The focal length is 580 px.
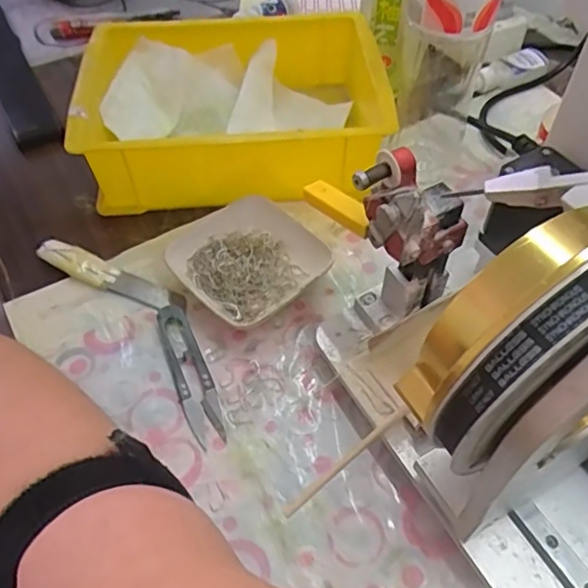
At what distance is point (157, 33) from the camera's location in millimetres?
495

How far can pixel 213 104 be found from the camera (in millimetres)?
515

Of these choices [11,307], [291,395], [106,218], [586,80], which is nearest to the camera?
[586,80]

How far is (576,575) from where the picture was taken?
0.28m

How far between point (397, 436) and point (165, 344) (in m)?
0.16

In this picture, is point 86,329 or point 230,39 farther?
point 230,39

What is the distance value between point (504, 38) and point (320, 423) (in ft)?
1.43

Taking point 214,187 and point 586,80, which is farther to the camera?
point 214,187

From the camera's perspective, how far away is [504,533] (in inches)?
11.76

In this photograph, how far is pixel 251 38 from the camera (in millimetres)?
521

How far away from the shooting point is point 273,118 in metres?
0.53

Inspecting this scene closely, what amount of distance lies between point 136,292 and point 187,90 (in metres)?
0.20

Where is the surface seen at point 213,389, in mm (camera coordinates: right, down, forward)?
(-51, 60, 367)

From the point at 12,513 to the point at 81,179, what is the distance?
1.117 ft

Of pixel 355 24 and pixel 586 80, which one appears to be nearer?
pixel 586 80

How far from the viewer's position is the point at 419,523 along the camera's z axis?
32.1 cm

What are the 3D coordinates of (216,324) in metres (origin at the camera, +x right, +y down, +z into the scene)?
(-0.053, 0.021, 0.395)

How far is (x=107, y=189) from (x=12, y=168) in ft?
0.39

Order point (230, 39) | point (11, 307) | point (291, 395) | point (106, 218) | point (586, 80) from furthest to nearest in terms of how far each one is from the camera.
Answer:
point (230, 39)
point (106, 218)
point (11, 307)
point (291, 395)
point (586, 80)

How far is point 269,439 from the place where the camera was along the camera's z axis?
1.155 feet

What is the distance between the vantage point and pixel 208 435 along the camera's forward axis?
1.163 ft

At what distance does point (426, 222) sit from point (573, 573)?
0.605 ft

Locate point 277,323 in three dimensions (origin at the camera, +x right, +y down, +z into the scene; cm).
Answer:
(-1.2, 2.0, 39.8)
